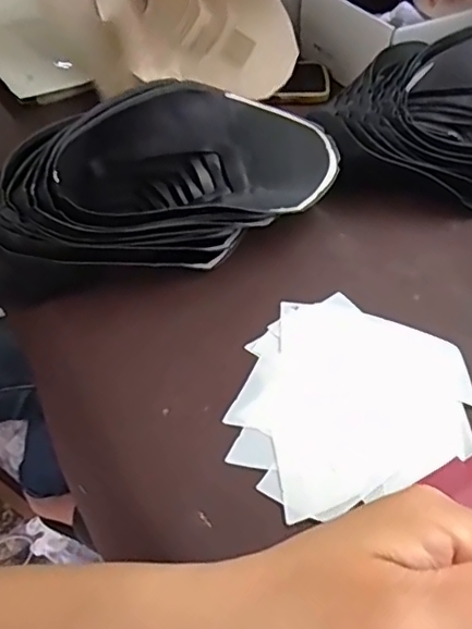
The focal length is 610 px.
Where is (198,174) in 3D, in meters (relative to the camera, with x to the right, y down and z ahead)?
(-0.033, -0.125, 0.540)

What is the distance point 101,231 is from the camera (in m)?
0.46

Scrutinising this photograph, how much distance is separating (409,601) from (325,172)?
430mm

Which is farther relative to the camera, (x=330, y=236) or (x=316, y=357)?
(x=330, y=236)

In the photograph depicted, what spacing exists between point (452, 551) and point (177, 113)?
0.46 m

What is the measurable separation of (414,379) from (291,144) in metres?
0.24

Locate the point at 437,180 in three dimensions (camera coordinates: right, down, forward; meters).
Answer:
(0.181, -0.121, 0.547)

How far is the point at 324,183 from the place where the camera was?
0.53 metres

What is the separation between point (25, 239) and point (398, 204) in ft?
1.10

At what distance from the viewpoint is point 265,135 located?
0.56 meters

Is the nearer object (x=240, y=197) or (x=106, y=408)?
(x=106, y=408)

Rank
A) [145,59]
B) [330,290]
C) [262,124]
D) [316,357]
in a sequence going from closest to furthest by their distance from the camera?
[316,357] < [330,290] < [262,124] < [145,59]

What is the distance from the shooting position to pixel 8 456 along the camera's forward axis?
125.2 cm

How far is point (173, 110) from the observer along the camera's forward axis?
21.32 inches

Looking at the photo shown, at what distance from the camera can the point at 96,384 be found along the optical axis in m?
0.48

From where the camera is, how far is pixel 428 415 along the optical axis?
0.42 meters

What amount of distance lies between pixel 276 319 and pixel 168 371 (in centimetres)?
9.4

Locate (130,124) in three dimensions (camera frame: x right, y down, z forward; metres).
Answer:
(-0.093, -0.168, 0.533)

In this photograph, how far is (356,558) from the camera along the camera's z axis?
0.17 metres

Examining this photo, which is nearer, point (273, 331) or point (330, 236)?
point (273, 331)

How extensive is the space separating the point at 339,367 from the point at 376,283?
3.85 inches

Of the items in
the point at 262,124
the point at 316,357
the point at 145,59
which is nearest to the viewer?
the point at 316,357

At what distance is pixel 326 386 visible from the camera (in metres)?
0.44
